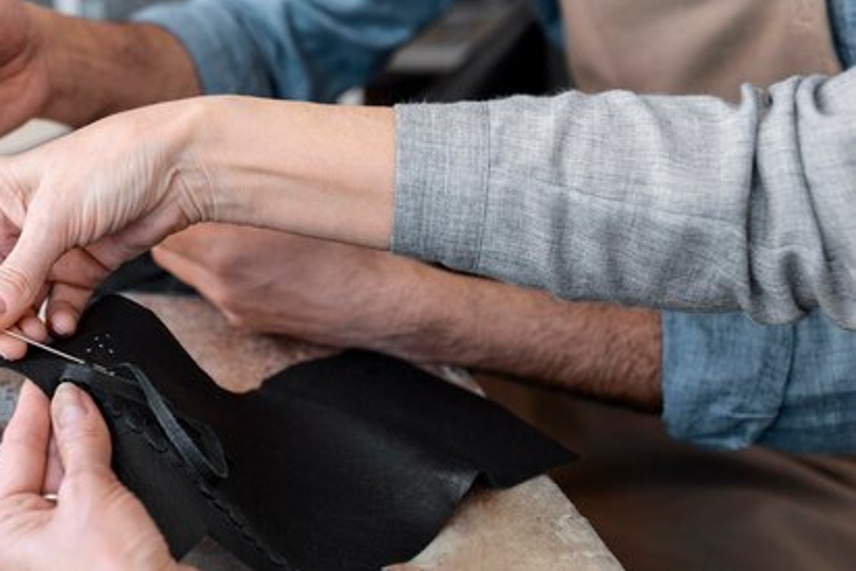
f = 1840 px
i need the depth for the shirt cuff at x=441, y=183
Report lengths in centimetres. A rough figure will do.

Around 86 centimetres.

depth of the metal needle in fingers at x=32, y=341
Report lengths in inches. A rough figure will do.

I'd say 35 inches.

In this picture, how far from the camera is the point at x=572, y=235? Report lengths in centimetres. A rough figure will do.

I'd estimate 85 centimetres.

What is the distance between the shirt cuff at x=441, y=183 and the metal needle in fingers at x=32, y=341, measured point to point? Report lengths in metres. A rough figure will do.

Looks like 0.21 metres.

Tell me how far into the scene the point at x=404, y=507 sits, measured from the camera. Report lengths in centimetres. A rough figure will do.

Its depth is about 85 centimetres.

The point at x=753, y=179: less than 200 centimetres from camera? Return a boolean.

true

